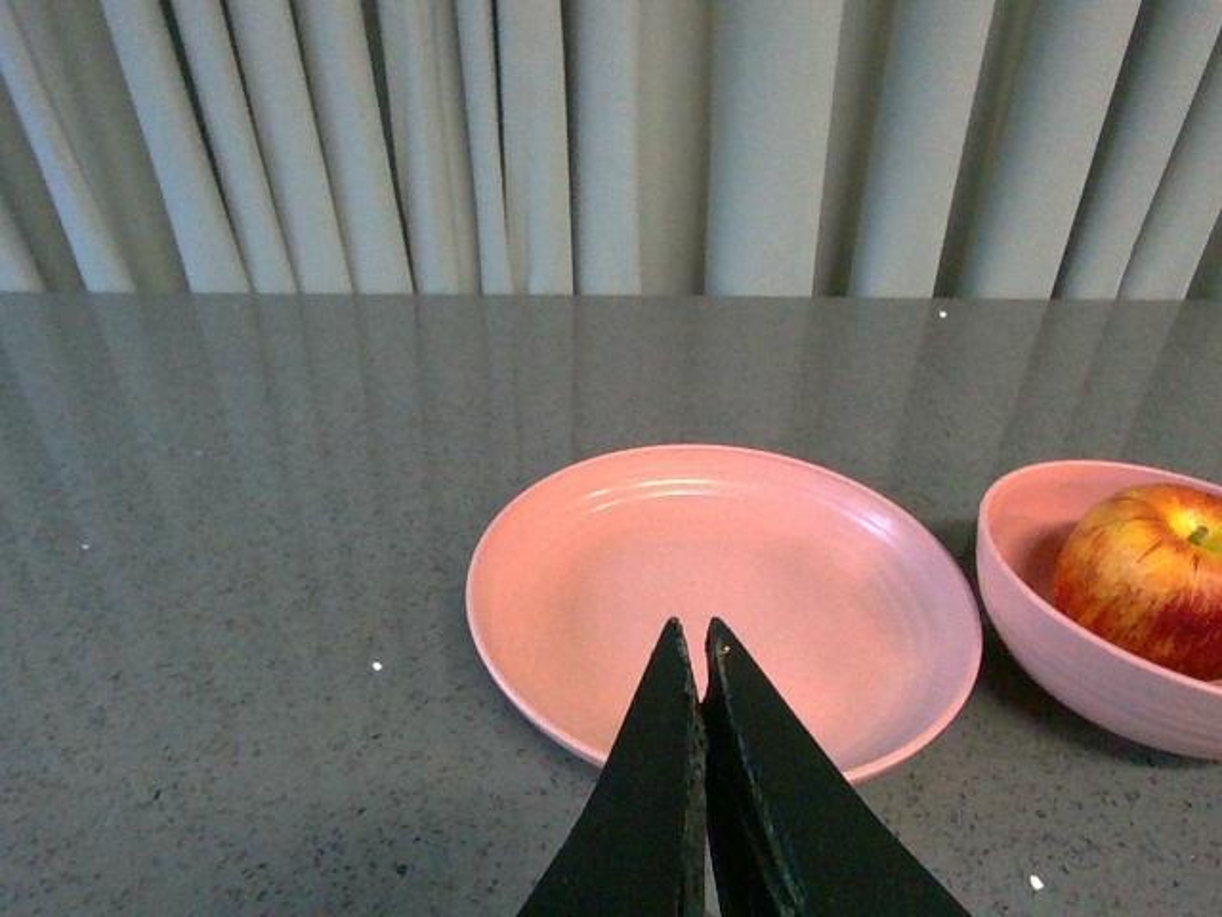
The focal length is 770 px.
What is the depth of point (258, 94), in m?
0.569
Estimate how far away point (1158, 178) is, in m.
0.608
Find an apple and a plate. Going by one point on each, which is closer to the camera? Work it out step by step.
Apple: pixel (1146, 574), depth ~ 25.7 cm
Plate: pixel (762, 564), depth ~ 34.0 cm
Comparison: 25.7 < 34.0
Closer: apple
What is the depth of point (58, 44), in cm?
56.7
